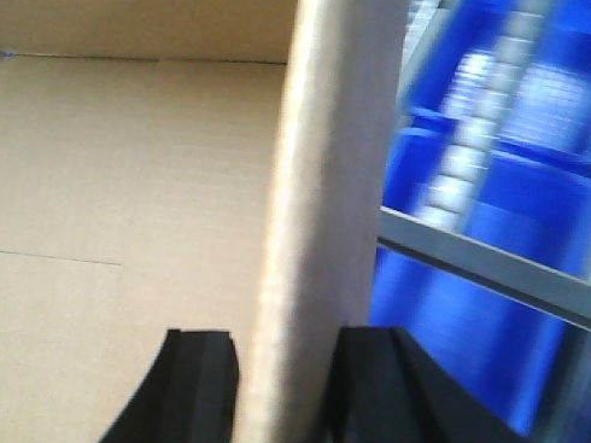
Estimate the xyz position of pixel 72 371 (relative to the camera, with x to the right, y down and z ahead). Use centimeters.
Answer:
(-12.1, 8.1, 32.8)

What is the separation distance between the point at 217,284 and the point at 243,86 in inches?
4.40

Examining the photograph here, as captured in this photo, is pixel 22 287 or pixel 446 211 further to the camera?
pixel 446 211

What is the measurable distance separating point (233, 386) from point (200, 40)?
0.790ft

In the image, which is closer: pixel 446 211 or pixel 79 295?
pixel 79 295

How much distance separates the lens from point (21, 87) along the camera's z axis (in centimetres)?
36.6

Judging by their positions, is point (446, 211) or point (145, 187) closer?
point (145, 187)

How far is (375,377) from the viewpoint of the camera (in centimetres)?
9.3

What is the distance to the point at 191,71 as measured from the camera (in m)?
0.339

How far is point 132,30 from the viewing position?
0.302 metres

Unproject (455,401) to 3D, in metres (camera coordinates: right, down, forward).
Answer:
(0.021, 0.024, 0.082)

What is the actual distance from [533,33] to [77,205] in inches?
20.88

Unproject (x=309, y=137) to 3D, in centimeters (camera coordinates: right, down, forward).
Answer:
(0.2, -1.3, 9.5)

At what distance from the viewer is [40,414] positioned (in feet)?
1.098

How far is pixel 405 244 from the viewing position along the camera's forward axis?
0.517 m

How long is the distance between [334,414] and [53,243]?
27.6 cm

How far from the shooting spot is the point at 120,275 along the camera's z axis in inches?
13.08

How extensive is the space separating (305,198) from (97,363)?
0.897 ft

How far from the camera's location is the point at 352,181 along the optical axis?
11.4cm

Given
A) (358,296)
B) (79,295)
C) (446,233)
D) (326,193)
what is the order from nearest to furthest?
(326,193) < (358,296) < (79,295) < (446,233)

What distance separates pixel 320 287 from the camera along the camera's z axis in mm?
98

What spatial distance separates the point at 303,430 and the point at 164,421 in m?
0.024

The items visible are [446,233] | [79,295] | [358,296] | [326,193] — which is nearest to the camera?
[326,193]
